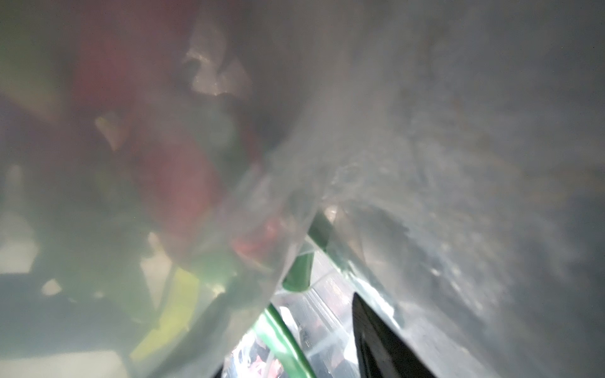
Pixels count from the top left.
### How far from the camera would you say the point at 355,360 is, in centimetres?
Roughly 24 cm.

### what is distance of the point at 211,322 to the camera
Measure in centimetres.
Roughly 8 cm.

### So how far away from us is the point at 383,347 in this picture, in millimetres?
Roughly 66 mm.

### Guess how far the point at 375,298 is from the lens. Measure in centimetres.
Roughly 11 cm.

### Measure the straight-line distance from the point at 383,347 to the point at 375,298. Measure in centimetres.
Roughly 5 cm.

